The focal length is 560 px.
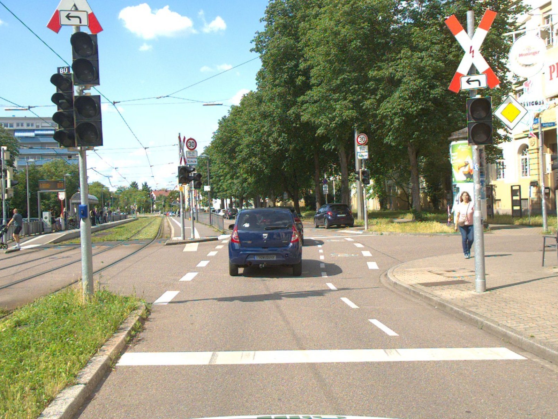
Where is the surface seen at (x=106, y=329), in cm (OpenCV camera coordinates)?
(-199, 132, 649)

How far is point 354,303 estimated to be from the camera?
366 inches

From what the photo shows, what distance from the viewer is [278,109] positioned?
40.4 m

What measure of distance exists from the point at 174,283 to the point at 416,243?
37.7ft

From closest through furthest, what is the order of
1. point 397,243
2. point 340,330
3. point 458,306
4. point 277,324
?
point 340,330 → point 277,324 → point 458,306 → point 397,243

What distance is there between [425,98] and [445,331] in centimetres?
2064

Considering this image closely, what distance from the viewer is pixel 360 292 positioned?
10537 millimetres

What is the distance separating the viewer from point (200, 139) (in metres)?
27.8

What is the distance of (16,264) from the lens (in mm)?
17661

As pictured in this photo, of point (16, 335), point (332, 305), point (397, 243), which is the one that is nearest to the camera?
point (16, 335)

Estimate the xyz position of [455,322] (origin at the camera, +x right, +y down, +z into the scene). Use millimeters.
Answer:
(2425, 1469, 7773)

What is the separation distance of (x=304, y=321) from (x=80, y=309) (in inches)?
133

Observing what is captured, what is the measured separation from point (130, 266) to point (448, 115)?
58.6 ft

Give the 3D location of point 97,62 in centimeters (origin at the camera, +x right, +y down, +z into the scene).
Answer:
(-276, -213, 853)

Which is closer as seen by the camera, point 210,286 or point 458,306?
point 458,306

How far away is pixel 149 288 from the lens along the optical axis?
1097cm

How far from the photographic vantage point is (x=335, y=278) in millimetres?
12526

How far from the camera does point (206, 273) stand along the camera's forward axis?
43.9 ft

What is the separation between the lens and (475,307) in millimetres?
8306

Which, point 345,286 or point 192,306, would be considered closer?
point 192,306

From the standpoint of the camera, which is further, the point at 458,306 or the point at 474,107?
the point at 474,107

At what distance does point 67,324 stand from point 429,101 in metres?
22.0

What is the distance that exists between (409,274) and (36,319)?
7.83 m
